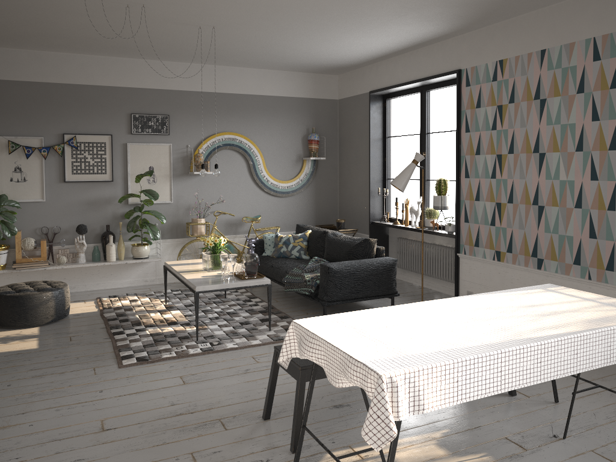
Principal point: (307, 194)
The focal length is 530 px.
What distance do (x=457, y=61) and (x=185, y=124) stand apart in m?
3.66

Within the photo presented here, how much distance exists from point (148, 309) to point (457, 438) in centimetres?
378

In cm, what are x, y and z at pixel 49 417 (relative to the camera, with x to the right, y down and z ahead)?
(-162, 139, 334)

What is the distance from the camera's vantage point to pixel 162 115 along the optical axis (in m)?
7.13

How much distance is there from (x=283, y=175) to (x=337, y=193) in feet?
3.15

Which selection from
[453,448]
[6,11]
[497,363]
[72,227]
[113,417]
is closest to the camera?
[497,363]

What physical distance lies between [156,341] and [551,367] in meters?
3.41

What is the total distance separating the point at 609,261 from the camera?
14.2ft

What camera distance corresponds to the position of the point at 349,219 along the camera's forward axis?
8108 millimetres

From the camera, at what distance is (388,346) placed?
2.28 metres

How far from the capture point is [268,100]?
308 inches

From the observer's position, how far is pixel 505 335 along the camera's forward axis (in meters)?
2.42

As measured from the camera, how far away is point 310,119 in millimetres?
8122

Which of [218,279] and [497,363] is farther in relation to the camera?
[218,279]

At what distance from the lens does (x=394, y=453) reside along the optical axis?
2.06 meters

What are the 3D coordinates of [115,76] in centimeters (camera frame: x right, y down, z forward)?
(-249, -153, 688)

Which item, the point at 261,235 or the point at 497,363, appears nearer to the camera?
the point at 497,363

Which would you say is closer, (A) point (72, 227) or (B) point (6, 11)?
(B) point (6, 11)

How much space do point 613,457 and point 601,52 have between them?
121 inches

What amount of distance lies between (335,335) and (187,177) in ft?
17.4

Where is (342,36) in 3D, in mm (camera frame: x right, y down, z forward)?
(382, -1742, 5881)

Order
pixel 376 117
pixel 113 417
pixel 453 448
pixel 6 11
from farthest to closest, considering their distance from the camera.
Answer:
1. pixel 376 117
2. pixel 6 11
3. pixel 113 417
4. pixel 453 448

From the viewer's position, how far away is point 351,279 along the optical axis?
211 inches
